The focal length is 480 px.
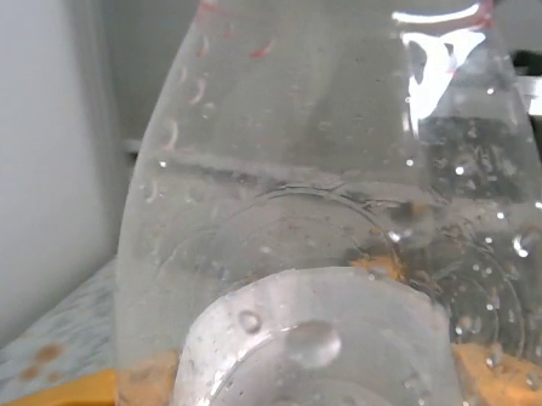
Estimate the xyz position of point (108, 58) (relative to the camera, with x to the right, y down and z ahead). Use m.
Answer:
(-0.296, -0.265, 0.892)

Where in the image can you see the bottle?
[338, 206]

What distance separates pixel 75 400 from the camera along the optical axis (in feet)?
0.244

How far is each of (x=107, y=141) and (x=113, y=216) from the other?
167 mm

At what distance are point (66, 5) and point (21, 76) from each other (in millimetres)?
161

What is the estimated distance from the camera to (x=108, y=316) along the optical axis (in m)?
0.842

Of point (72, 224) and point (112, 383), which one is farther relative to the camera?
point (72, 224)

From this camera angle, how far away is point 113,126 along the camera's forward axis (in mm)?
944

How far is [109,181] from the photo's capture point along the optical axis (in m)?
0.996

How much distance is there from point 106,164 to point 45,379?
42.5cm

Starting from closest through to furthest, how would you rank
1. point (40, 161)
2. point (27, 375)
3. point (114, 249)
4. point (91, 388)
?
1. point (91, 388)
2. point (27, 375)
3. point (40, 161)
4. point (114, 249)

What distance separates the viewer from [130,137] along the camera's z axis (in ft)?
3.258

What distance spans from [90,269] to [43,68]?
16.27 inches

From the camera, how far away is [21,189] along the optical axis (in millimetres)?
834

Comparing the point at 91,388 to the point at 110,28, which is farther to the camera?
the point at 110,28

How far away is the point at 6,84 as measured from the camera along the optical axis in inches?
30.46

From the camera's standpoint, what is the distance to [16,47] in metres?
0.779

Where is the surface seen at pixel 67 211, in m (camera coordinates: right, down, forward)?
(-0.386, 0.016, 0.939)
